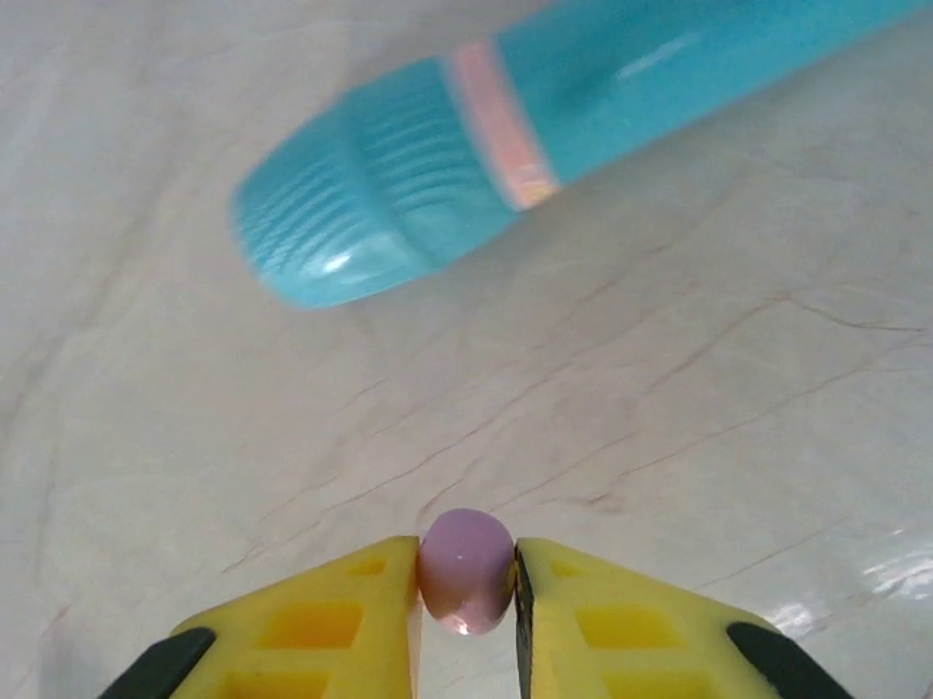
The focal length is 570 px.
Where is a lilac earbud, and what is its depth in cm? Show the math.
Location: (467, 571)
Endpoints: (461, 632), (469, 509)
Apparent size = sqrt((469 - 461)^2 + (632 - 509)^2) = 123 px
Actual size: about 1.8 cm
Depth = focal length * actual size / apparent size = 570 * 1.8 / 123 = 8.3 cm
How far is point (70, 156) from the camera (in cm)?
20.9
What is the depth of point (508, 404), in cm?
15.5
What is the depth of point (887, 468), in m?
0.125
